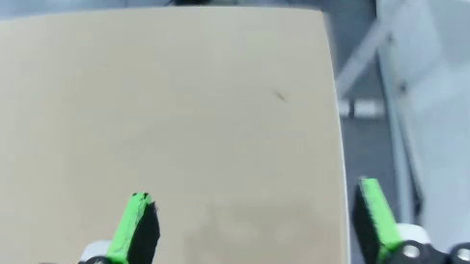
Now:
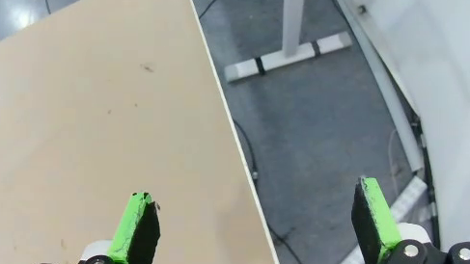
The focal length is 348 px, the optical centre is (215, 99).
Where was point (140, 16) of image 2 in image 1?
[267, 43]
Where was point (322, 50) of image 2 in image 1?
[357, 111]
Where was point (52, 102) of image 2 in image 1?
[167, 90]
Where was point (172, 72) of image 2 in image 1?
[286, 103]
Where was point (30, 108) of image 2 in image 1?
[142, 87]
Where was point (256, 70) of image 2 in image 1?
hidden
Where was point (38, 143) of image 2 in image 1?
[143, 123]
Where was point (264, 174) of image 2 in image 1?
hidden
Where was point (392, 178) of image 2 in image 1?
hidden
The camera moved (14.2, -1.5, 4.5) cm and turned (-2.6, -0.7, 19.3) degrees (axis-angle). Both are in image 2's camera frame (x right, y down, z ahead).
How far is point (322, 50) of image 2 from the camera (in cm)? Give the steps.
In image 1: (357, 111)
Lens distortion: too large to triangulate
Estimated depth ≈ 121.2 cm
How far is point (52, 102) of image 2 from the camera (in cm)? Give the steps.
In image 1: (167, 90)
Lens distortion: too large to triangulate
Estimated depth ≈ 40.0 cm
